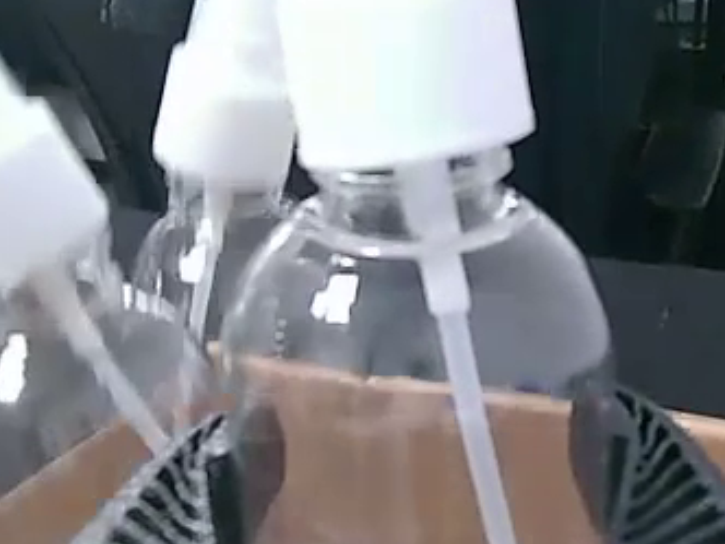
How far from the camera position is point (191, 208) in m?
0.166

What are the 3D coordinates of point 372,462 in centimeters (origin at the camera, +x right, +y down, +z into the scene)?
(0.1, 2.1, 10.9)

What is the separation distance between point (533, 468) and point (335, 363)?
2.5 centimetres

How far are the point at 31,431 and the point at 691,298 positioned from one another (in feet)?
0.830

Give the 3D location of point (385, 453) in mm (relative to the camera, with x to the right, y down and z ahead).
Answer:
(3, 20, 109)

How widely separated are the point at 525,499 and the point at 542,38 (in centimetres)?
54.9

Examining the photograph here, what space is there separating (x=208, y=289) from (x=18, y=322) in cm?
4.0

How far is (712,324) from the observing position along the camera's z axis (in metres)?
0.319

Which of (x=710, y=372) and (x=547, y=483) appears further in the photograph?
(x=710, y=372)

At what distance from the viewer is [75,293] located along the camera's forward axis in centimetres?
13.4

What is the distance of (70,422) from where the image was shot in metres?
0.140

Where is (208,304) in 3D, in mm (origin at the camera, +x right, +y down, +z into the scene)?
(-25, 5, 169)

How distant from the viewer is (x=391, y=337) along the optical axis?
0.106 metres

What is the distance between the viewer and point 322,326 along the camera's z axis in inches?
4.26

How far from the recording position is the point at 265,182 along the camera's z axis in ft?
0.542

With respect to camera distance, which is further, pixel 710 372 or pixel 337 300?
pixel 710 372

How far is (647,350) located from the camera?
309 millimetres

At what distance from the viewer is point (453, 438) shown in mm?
108

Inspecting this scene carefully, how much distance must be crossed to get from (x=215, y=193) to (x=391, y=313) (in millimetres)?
65
